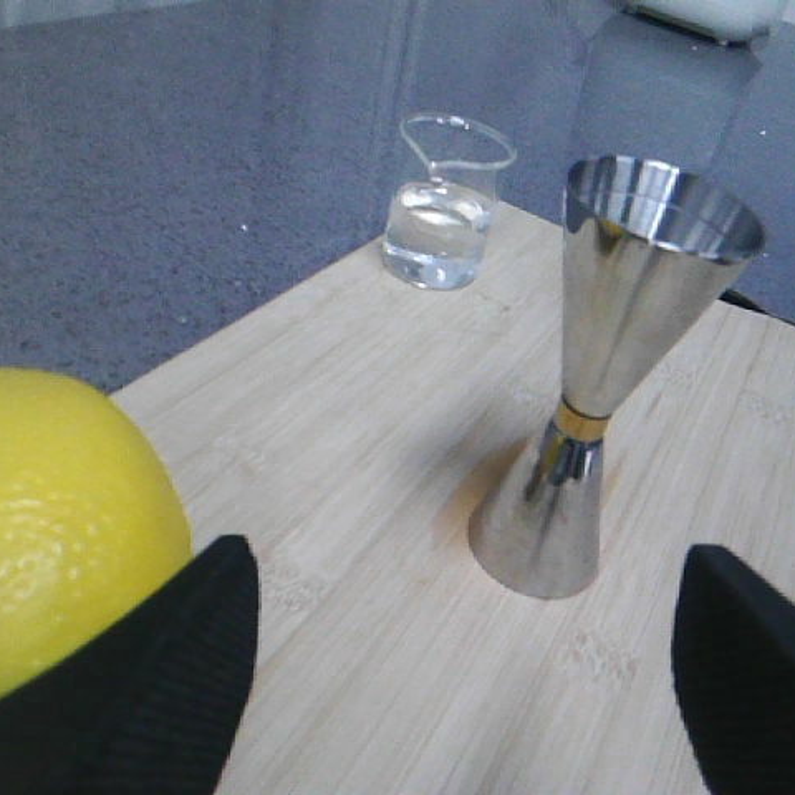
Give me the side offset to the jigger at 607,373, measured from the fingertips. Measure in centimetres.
Right 3.4 cm

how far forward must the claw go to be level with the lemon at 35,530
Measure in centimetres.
3.3 cm

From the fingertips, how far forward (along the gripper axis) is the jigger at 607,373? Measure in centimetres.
8.9 cm

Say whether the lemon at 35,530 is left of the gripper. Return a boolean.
True

